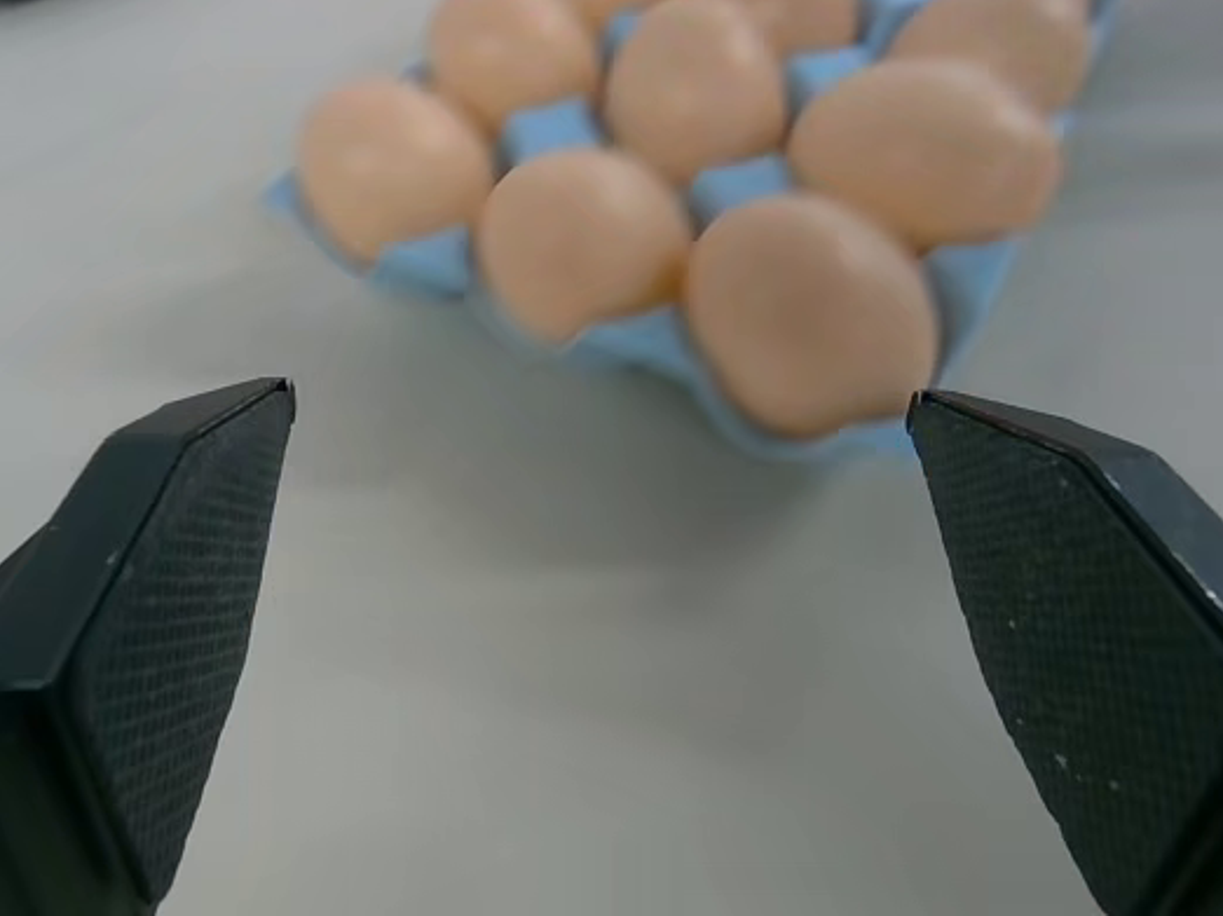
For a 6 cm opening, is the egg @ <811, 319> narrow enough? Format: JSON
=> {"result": true}
